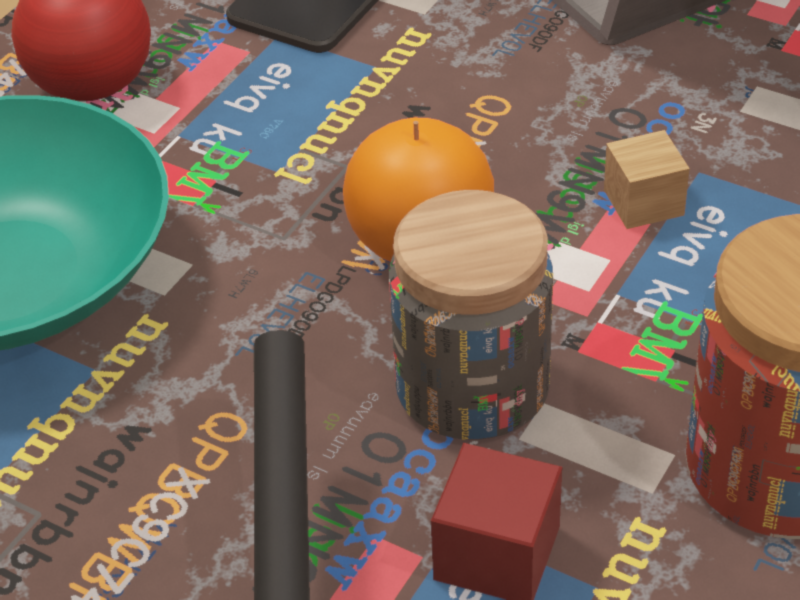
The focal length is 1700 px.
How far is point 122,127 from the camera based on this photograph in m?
0.877

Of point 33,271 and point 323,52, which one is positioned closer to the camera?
point 33,271

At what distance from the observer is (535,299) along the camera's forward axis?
728 millimetres

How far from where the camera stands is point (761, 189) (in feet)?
2.919

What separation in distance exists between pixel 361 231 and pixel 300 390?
5.46 inches

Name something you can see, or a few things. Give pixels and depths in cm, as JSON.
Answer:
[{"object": "jar", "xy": [471, 314], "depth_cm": 71.7}]

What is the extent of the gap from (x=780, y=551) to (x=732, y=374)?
98 millimetres

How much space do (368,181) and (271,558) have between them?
222 millimetres

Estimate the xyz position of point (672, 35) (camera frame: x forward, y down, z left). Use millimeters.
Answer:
(985, -153, -158)

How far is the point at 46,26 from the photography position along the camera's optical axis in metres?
0.915

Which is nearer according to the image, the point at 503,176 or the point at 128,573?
the point at 128,573

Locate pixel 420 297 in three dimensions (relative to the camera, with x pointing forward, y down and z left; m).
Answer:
(0.721, -0.001, -0.009)

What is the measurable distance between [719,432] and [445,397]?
0.402ft

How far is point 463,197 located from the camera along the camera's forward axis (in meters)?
0.749

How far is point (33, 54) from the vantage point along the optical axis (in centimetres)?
92.3

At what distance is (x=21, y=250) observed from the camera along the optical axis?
87.4 cm

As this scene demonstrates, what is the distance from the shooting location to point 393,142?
2.699 feet

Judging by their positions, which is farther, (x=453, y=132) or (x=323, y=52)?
(x=323, y=52)
